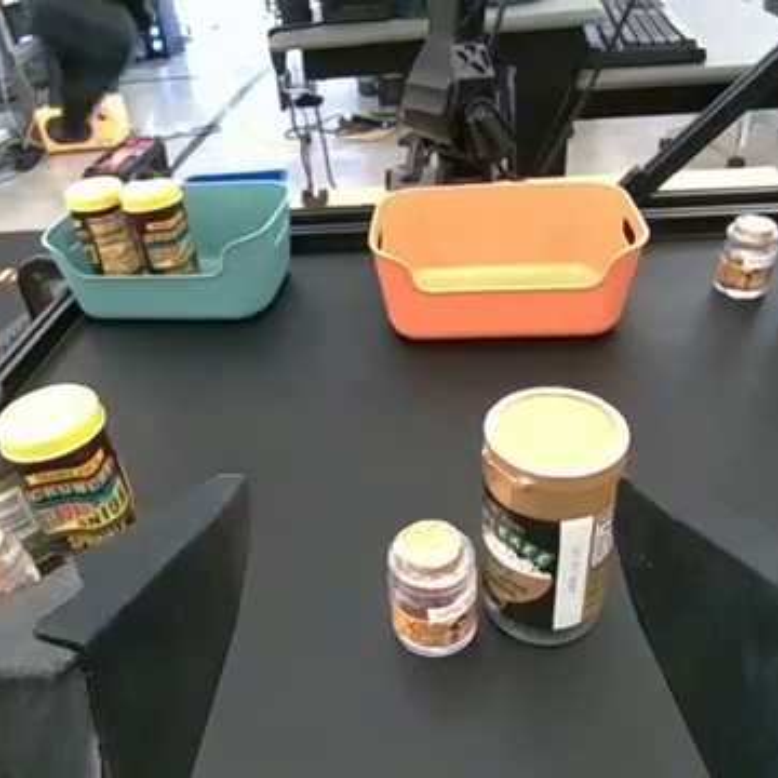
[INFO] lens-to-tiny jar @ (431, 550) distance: 31.3 cm
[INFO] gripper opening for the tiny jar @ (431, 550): 3.9 cm
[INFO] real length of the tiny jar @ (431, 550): 6.5 cm
